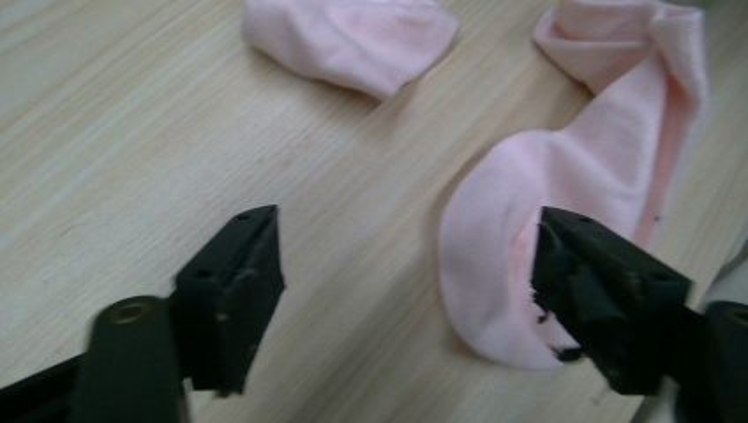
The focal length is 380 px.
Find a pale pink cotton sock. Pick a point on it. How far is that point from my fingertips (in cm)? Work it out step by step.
Where the fingertips would meet: pixel (406, 237), depth ≈ 11.4 cm
Pale pink cotton sock: pixel (595, 168), depth ≈ 14.2 cm
Forward = object depth − fingertip depth = 14.2 − 11.4 = 2.8 cm
Right of the fingertips ≈ 7.3 cm
Down from the fingertips ≈ -2.4 cm
Total distance = √(forward² + right² + down²) = √(2.8² + 7.3² + (-2.4)²) = 8.2 cm
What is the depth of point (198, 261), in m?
0.07
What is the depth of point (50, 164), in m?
0.13
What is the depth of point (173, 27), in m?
0.15
